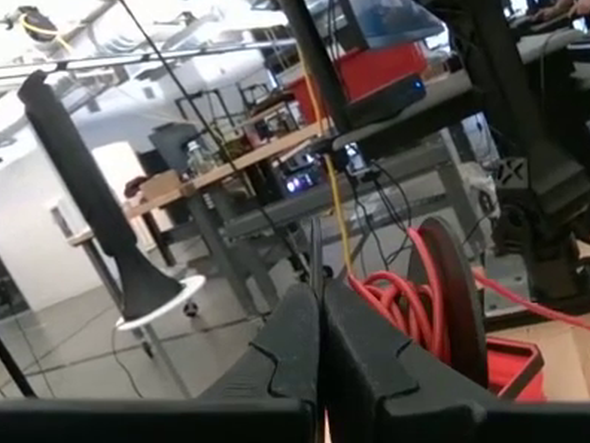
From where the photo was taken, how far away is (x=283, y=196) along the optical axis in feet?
8.983

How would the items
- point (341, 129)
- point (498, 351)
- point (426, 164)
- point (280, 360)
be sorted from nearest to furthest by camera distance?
point (280, 360), point (498, 351), point (341, 129), point (426, 164)

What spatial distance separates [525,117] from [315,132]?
1660mm

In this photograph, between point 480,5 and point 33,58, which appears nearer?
point 480,5

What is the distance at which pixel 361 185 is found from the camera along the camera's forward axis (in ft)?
3.502

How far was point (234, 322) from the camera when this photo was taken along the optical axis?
3.235 m

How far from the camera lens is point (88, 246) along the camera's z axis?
3.247 m

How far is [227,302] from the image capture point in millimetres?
3557

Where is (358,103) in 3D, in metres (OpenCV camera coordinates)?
(0.121, -0.227, 0.934)

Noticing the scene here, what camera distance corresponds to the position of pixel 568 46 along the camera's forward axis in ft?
2.794

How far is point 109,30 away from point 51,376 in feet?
10.946

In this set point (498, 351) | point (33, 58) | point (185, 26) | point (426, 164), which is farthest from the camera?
point (185, 26)

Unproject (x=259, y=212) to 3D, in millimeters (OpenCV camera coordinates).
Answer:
(-189, -48, 2566)

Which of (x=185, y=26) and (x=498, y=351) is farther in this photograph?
(x=185, y=26)

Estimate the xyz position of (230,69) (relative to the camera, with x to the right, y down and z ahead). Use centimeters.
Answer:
(-72.1, -167.8, 528.9)

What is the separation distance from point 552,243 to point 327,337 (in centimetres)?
50.7

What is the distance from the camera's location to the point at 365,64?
1.647 metres

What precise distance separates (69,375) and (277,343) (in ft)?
13.728

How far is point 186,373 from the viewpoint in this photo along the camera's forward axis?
2.796 meters

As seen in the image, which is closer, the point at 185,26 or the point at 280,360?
the point at 280,360

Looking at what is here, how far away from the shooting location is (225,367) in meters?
2.623

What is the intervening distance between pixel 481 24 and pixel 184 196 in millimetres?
2238

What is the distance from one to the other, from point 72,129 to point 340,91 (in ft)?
4.016
